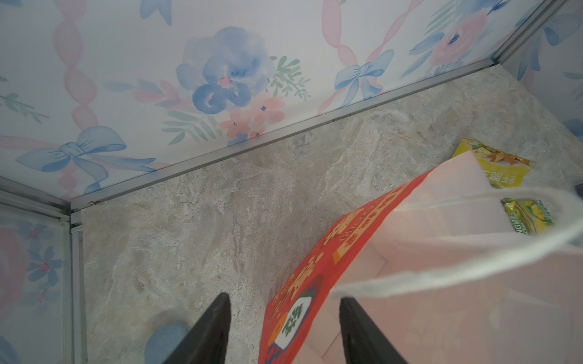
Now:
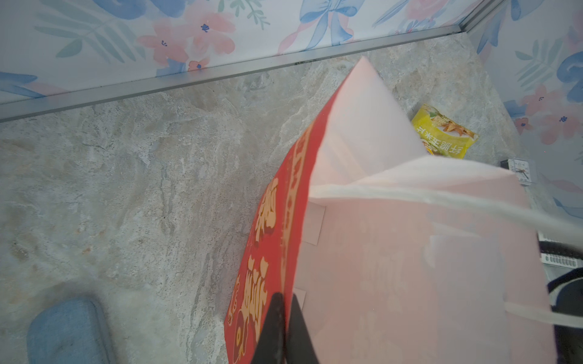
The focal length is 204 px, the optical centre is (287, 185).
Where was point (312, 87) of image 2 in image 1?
[350, 137]
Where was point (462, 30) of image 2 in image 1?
[495, 62]
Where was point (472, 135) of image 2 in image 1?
[527, 162]
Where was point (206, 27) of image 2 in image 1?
[264, 108]
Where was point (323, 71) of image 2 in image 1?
[358, 123]
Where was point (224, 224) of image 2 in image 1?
[283, 262]
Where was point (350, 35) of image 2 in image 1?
[379, 89]
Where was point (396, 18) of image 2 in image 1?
[421, 68]
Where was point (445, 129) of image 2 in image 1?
[493, 160]
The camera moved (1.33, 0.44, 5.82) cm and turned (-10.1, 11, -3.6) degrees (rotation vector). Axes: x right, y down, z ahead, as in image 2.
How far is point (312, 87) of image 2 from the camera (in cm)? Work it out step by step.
In image 1: (350, 137)
Lens distortion: small, but non-square pixels can throw off triangulation
Depth by eye ≈ 41.7 cm
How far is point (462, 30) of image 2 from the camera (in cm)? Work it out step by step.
In image 1: (495, 62)
Lens distortion: small, but non-square pixels can throw off triangulation
Depth by eye ≈ 61.1 cm
